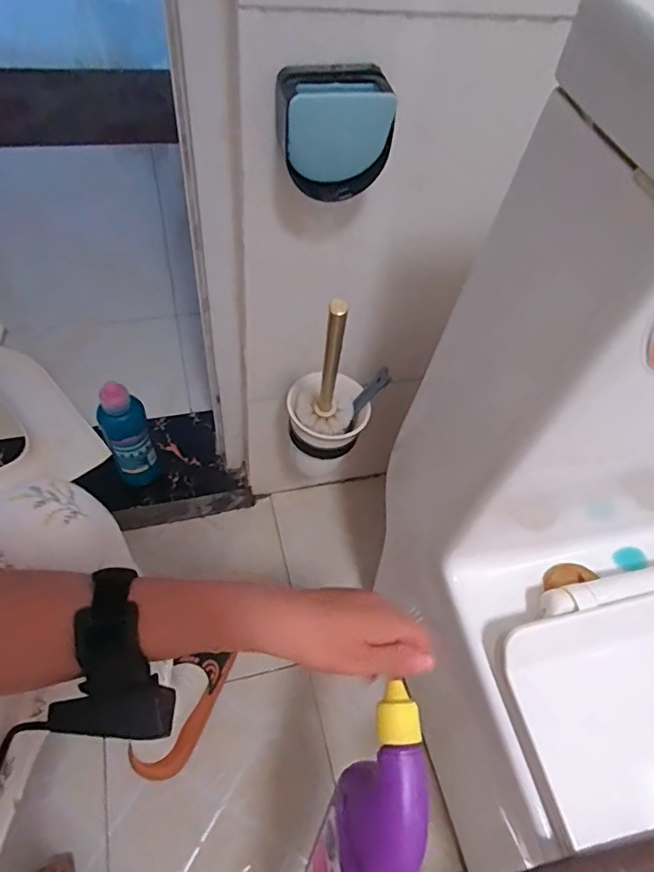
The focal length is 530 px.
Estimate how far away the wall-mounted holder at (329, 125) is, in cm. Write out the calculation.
Endpoints: (333, 65), (333, 203)
Physical size ≈ 11.5 cm
Size in pixels = 203 − 65 = 138 px
Depth = focal length × physical size / size in pixels = 530 × 11.5 / 138 = 44.2 cm
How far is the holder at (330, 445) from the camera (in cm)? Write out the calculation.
Endpoints: (320, 372), (320, 480)
Physical size ≈ 14.7 cm
Size in pixels = 480 − 372 = 108 px
Depth = focal length × physical size / size in pixels = 530 × 14.7 / 108 = 72.1 cm
